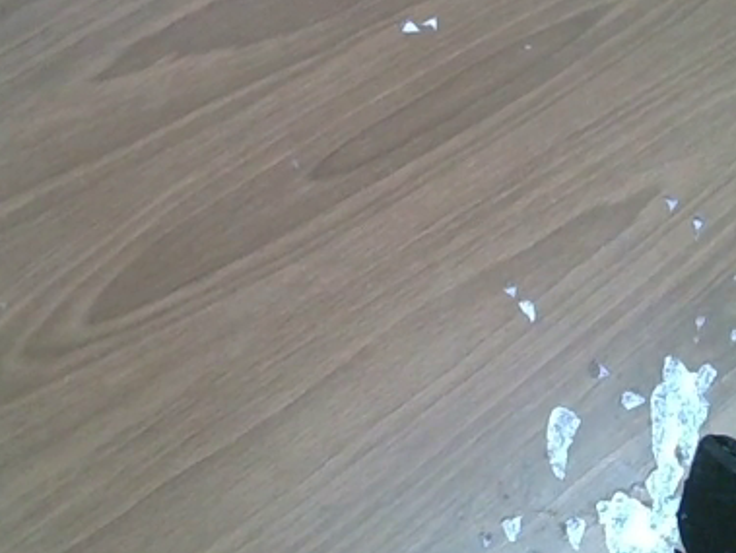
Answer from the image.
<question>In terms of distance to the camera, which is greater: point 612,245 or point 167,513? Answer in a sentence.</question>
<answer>Point 612,245 lies farther out.</answer>
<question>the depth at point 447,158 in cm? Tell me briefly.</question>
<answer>Roughly 30.8cm.</answer>
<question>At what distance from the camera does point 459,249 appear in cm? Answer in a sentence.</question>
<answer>Its depth is about 30.6cm.</answer>
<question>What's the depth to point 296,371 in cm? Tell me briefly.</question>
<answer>About 28.4cm.</answer>
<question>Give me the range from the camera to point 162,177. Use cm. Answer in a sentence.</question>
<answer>I'd say 27.4cm.</answer>
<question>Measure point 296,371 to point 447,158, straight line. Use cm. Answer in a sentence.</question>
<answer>That's roughly 10.4cm.</answer>
